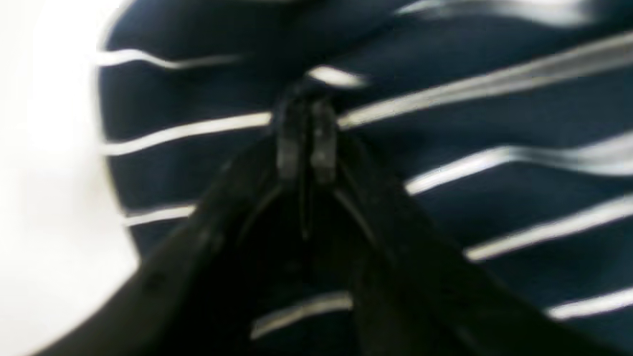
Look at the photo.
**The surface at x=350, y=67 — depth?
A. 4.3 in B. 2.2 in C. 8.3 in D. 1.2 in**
A. 4.3 in

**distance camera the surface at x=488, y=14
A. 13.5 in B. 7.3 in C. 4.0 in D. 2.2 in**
C. 4.0 in

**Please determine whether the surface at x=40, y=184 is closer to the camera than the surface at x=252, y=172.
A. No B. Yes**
A. No

